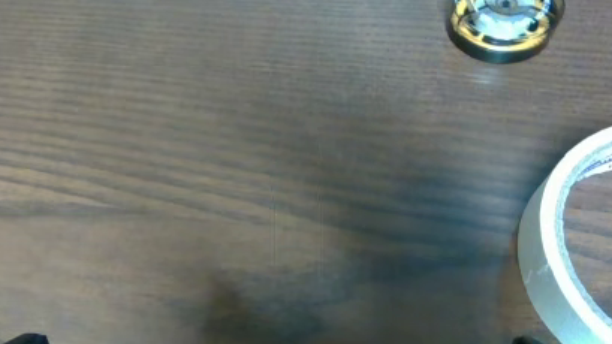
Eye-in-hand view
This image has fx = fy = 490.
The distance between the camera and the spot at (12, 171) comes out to 22 centimetres.
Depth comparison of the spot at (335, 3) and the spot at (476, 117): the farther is the spot at (335, 3).
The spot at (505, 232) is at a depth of 19 centimetres.
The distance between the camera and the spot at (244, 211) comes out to 20 centimetres.
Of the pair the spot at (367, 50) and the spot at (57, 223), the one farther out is the spot at (367, 50).
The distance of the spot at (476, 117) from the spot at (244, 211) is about 11 centimetres.
